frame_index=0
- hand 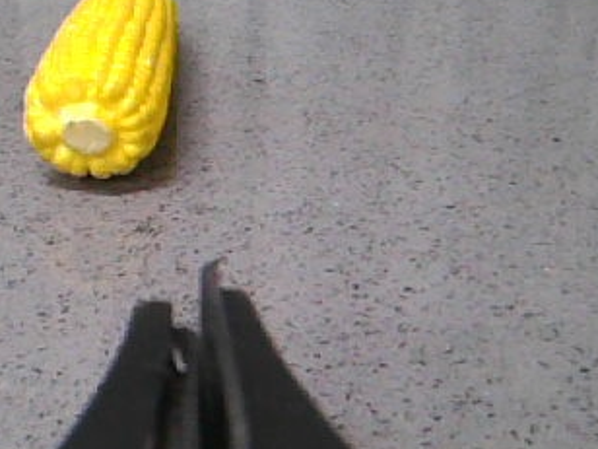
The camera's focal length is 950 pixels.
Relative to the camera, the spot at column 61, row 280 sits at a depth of 289 millimetres.
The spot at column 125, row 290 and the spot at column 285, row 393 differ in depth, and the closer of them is the spot at column 285, row 393.
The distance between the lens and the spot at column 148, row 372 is 94 millimetres.
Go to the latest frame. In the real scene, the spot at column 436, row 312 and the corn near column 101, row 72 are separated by 134 millimetres, point to point.
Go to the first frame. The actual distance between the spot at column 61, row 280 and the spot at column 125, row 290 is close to 21 millimetres.
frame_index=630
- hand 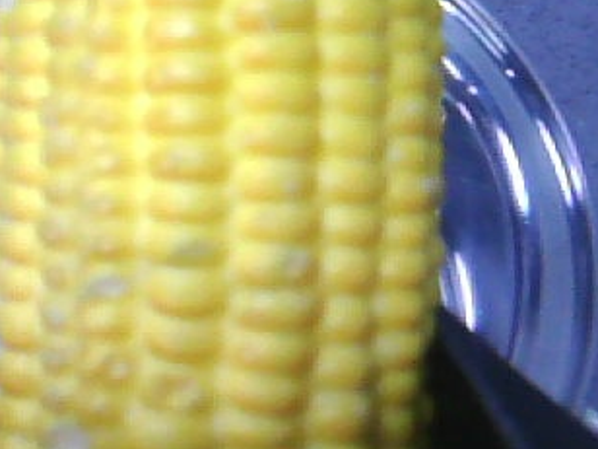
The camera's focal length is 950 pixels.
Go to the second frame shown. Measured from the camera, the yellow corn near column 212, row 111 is 80 millimetres away.
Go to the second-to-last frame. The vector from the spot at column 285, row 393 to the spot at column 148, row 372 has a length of 14 millimetres.
